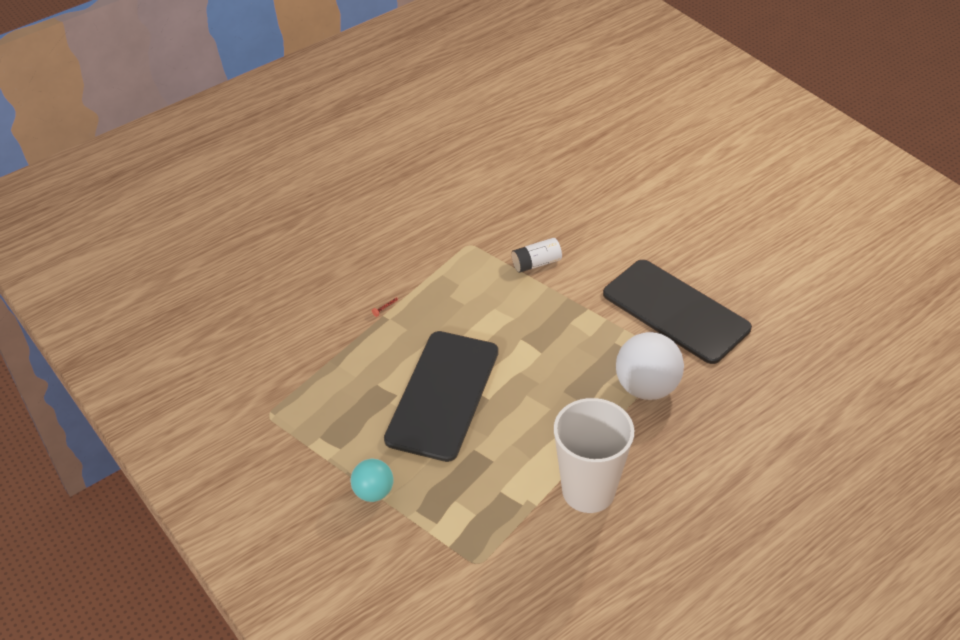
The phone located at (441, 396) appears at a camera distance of 120 centimeters.
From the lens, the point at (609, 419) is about 109 centimeters away.
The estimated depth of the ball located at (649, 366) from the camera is 115 centimeters.
